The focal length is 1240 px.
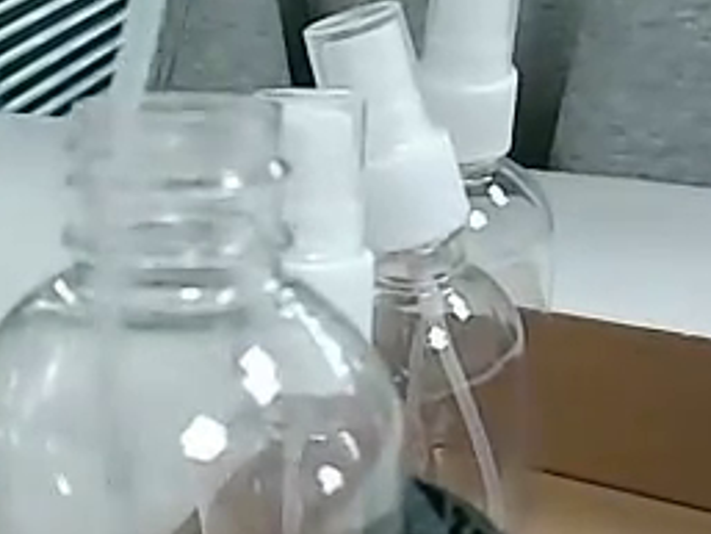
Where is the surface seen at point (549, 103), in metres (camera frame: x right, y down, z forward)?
(0.072, -0.061, 0.486)

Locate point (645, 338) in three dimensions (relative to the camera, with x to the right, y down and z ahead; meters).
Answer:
(0.068, 0.017, 0.307)

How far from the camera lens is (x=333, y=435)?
114 mm

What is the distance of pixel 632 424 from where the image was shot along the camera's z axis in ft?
1.04

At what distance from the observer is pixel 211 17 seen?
53.1 cm

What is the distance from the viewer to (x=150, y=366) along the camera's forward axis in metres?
0.11

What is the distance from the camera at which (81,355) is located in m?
0.11

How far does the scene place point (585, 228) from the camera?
442mm

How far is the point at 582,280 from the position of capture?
0.41 metres

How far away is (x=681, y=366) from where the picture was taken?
0.30 m

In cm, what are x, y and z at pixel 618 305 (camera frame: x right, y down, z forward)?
(8.1, 1.2, 40.2)

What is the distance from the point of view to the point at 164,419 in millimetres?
110
